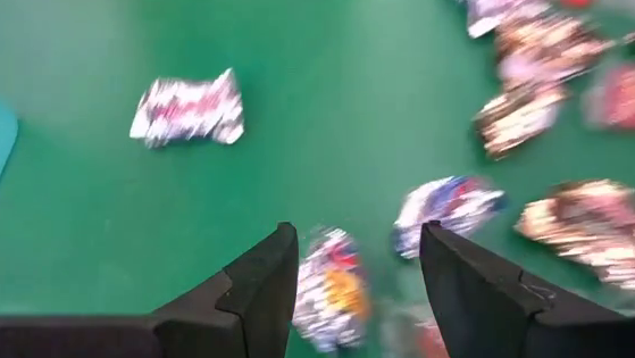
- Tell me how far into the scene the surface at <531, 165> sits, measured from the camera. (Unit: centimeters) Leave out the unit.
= 15.9
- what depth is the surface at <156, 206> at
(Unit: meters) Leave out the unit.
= 0.170
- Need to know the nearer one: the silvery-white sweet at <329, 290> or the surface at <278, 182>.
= silvery-white sweet at <329, 290>
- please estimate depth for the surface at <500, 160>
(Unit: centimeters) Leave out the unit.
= 16.1
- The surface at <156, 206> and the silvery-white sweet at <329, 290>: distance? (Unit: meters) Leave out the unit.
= 0.091
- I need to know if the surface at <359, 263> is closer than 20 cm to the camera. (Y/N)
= Y.
